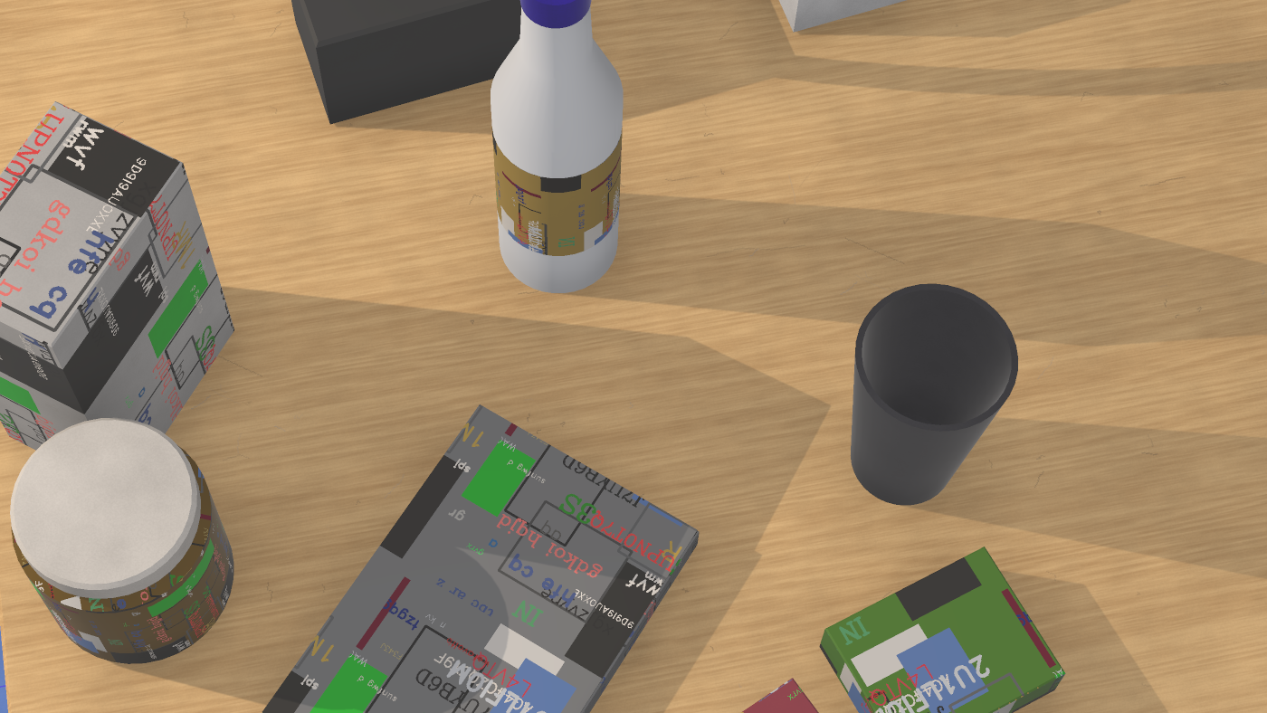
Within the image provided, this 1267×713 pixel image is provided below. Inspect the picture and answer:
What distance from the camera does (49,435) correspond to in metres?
1.044

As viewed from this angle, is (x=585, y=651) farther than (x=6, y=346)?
Yes

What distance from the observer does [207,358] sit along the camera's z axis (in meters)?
1.093

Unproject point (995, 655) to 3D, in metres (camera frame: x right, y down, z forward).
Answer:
(0.164, 0.136, 1.019)

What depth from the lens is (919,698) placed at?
3.312ft

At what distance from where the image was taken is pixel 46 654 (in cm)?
103.7

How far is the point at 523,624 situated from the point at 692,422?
138mm

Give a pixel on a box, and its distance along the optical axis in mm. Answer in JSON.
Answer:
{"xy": [100, 282], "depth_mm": 939}

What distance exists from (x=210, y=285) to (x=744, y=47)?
319 millimetres

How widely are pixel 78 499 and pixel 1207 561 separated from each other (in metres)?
0.525

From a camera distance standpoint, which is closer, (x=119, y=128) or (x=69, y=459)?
(x=69, y=459)

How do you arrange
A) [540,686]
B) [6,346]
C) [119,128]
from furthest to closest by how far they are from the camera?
[119,128] → [540,686] → [6,346]

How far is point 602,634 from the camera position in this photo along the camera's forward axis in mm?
1029

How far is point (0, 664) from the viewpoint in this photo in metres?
1.779

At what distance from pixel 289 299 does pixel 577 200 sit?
171 mm

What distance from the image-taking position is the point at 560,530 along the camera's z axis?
105.0 cm

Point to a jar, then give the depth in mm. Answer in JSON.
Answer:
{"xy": [121, 540], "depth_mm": 956}

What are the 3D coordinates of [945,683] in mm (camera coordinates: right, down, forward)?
(141, 148, 1013)

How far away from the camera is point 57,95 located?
116.6 cm
